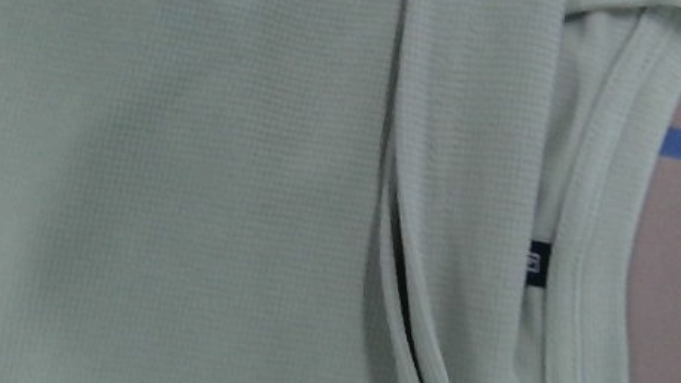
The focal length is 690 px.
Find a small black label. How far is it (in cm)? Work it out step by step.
Pixel: (538, 260)
Edges: (534, 284), (541, 242)
Apparent size = √((541 - 534)² + (284 - 242)²) = 43 px
Actual size ≈ 1.4 cm
Depth = focal length · actual size / apparent size = 690 · 1.4 / 43 = 22.5 cm
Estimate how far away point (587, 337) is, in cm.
21.7
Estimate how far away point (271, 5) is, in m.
0.216
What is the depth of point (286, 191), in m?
0.214
